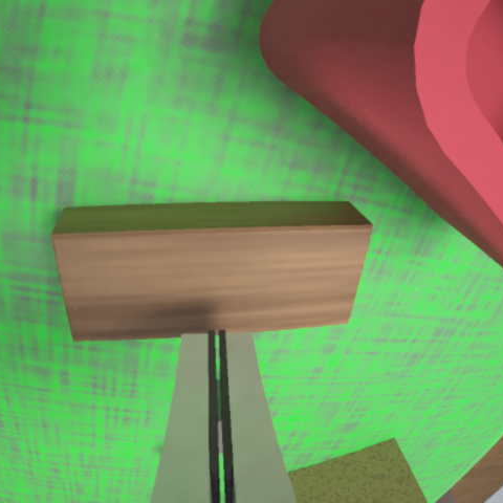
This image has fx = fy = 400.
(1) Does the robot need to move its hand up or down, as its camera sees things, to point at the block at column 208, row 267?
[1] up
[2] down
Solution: 1
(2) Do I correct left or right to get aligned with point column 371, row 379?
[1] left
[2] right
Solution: 2
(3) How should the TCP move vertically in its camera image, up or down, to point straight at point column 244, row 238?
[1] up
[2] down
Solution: 1
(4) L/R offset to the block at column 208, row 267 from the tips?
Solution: left by 0.2 cm
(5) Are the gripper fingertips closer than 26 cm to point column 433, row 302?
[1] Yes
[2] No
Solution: 1
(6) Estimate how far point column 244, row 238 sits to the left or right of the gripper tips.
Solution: right by 0.8 cm
